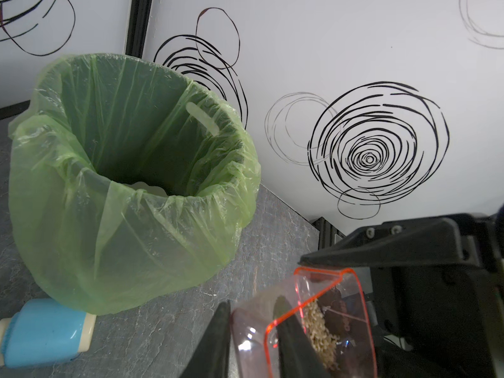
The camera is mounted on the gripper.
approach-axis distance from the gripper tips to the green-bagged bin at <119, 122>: 23.4 cm.
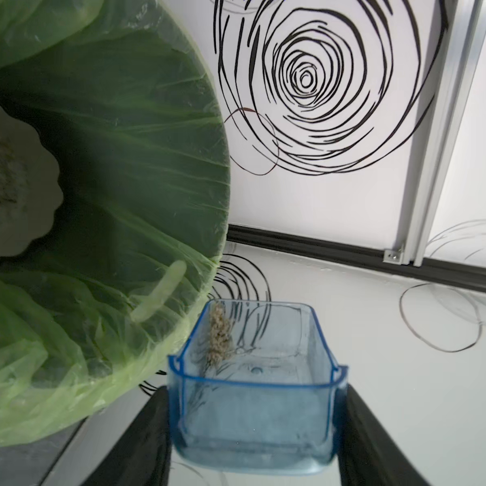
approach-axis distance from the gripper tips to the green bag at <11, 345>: 2.2 cm.
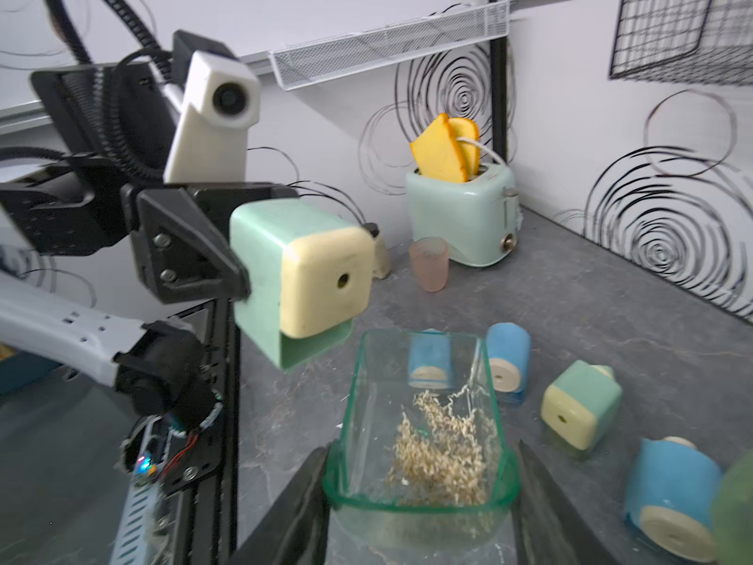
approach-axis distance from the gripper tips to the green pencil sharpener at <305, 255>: 7.1 cm.
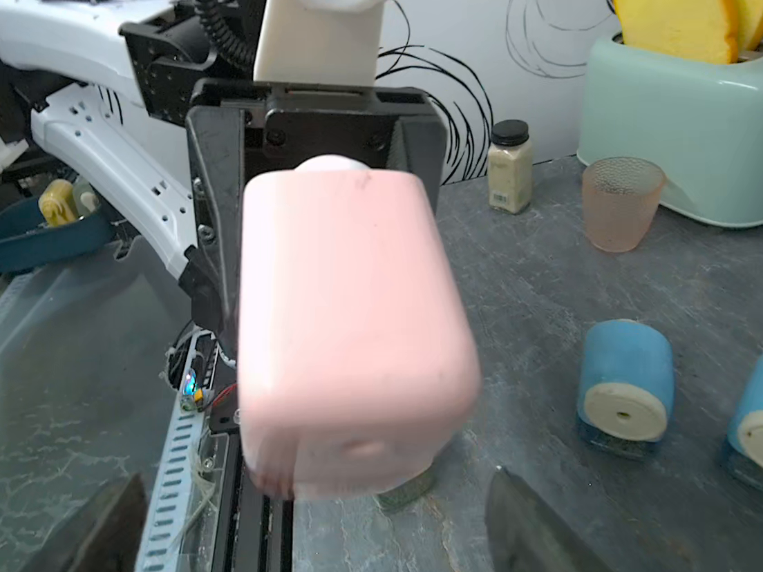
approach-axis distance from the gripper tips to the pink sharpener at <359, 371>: 0.9 cm.
